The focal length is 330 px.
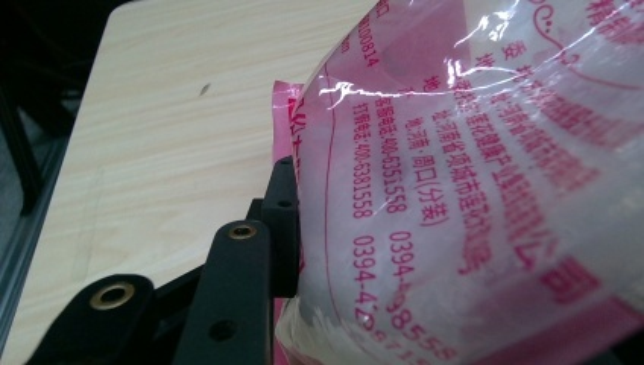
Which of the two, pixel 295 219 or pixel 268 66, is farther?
pixel 268 66

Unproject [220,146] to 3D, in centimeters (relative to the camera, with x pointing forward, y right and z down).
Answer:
(24.1, -7.4, -2.6)

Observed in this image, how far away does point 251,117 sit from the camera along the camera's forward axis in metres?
0.257

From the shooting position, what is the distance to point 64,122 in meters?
1.189

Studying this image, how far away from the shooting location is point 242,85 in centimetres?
28.2

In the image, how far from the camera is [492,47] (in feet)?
0.312

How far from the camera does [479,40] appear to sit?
9.6 centimetres

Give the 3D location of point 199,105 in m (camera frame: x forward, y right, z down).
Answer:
(0.271, -0.101, -0.064)

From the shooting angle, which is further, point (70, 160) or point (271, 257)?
point (70, 160)

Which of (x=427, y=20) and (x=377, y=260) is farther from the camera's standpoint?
(x=427, y=20)

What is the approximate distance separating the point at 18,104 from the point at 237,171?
51.10 inches

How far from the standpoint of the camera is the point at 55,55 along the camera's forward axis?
3.628 feet

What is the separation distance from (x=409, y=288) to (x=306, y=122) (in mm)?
69

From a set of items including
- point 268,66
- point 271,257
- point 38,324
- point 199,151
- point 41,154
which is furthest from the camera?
point 41,154

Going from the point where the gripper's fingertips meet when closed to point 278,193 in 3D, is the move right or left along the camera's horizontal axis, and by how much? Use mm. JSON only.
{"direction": "left", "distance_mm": 21}

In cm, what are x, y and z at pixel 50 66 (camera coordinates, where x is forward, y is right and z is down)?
(110.7, -91.8, -39.5)

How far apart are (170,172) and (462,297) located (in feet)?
0.710

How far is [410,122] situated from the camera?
0.098m

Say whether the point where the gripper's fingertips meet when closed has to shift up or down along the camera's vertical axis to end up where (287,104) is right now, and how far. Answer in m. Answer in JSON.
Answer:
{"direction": "up", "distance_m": 0.047}

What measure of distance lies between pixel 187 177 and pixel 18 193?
1.188 meters

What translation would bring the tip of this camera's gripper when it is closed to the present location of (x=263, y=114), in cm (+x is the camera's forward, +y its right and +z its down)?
(14.3, -5.5, -6.0)

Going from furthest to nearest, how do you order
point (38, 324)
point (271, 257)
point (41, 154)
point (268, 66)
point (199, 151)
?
point (41, 154) → point (268, 66) → point (199, 151) → point (38, 324) → point (271, 257)

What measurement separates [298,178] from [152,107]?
23.4 cm

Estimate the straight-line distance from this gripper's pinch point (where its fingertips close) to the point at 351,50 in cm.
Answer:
5.4

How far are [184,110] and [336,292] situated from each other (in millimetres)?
243

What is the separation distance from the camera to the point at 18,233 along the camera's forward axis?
94.5cm

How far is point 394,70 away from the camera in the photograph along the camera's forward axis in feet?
0.363
